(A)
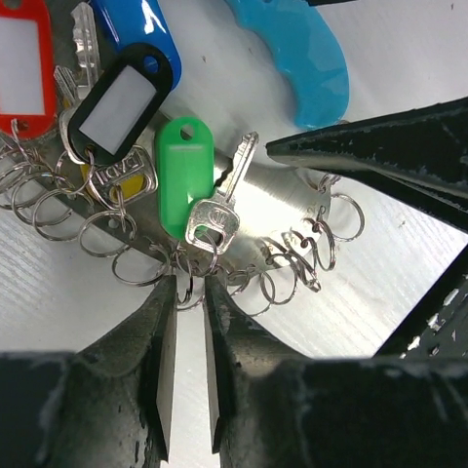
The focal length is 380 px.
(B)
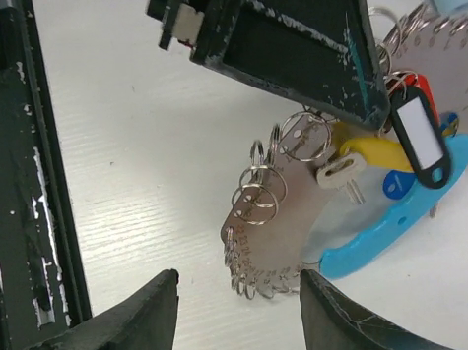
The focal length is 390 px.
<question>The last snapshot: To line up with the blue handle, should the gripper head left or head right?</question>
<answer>right</answer>
